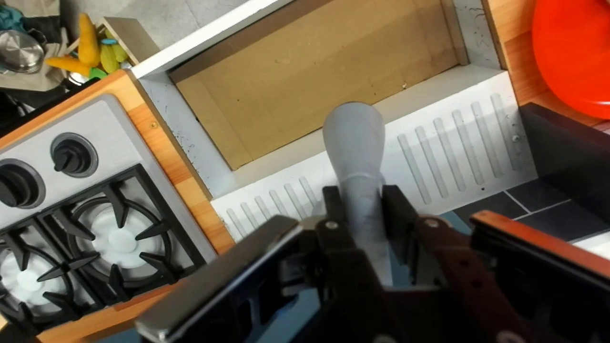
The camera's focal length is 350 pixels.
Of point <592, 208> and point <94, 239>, point <94, 239> is lower.
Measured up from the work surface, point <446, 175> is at 0.0 inches.
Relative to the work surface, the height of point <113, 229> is 1.5 inches.
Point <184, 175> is 0.0 inches above the work surface.
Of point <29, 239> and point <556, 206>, point <29, 239> is lower.
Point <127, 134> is 0.9 inches above the work surface.
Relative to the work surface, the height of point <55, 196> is 1.3 inches.
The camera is 13.8 inches above the work surface.
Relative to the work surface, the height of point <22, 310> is 1.4 inches.
